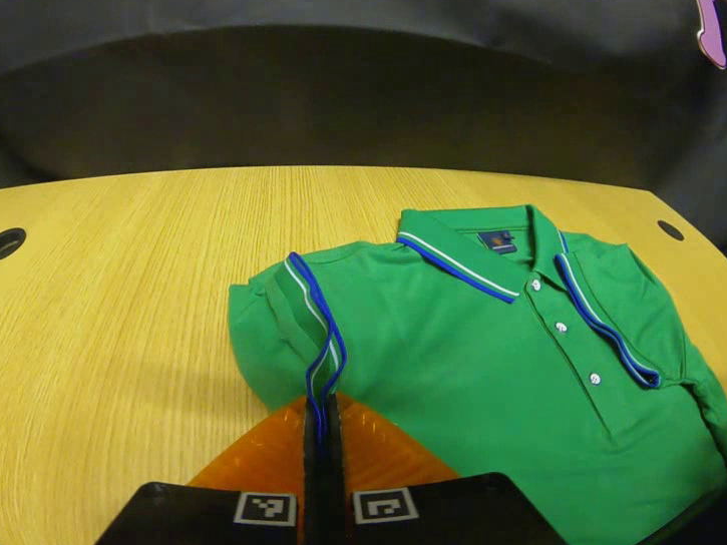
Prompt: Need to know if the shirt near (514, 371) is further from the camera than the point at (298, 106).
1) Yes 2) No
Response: 2) No

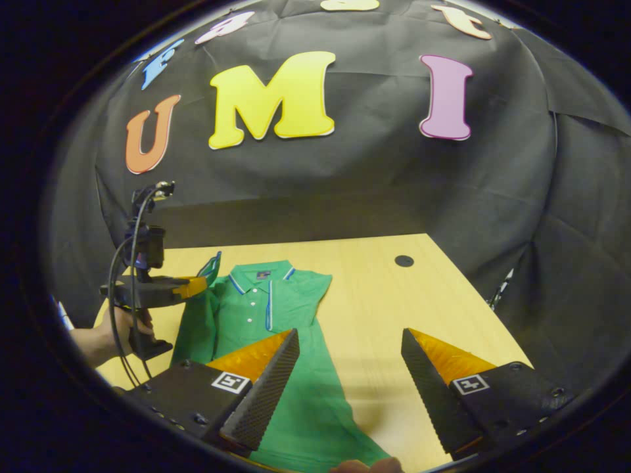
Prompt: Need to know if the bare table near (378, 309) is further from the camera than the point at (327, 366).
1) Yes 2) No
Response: 1) Yes

